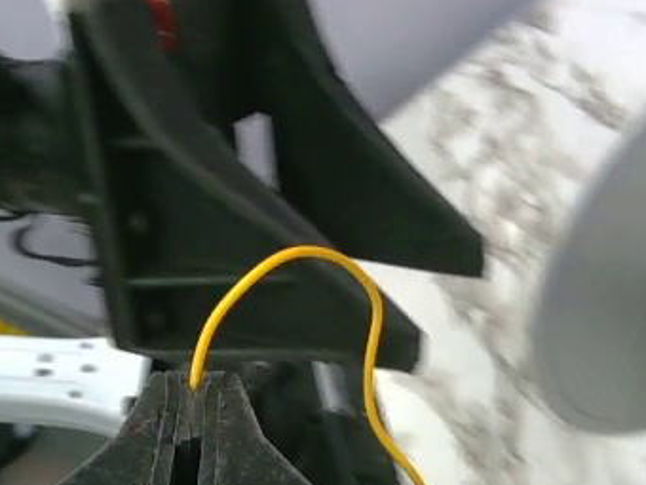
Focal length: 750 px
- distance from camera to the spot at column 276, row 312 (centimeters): 20.4
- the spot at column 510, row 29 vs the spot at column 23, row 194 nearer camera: spot at column 23, row 194
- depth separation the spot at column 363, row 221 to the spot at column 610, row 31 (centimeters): 30.7
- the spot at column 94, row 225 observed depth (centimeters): 20.1
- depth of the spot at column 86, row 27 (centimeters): 17.8
